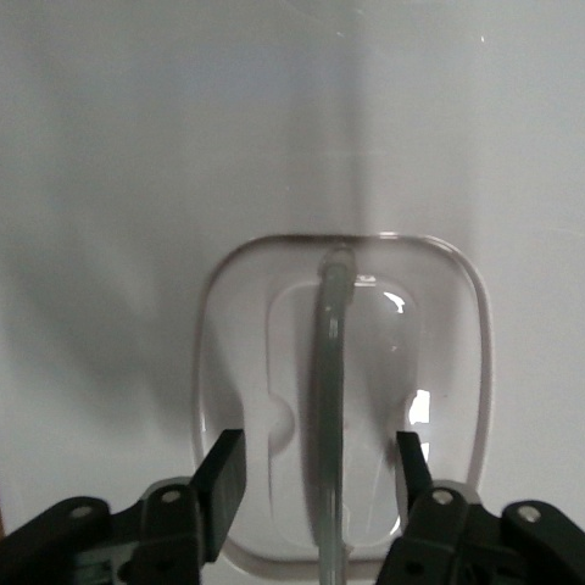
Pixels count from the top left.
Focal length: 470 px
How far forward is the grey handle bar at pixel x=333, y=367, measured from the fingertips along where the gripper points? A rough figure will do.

1cm along the approach axis.

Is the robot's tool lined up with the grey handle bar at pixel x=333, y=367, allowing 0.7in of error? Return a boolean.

false

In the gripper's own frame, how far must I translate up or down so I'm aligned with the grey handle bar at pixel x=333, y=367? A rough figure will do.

The gripper should go 4cm up.

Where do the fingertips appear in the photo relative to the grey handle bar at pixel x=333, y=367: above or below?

The fingertips appear below the grey handle bar at pixel x=333, y=367 in the photo.

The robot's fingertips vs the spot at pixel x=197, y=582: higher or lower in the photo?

In the photo, the robot's fingertips appear higher than the spot at pixel x=197, y=582.

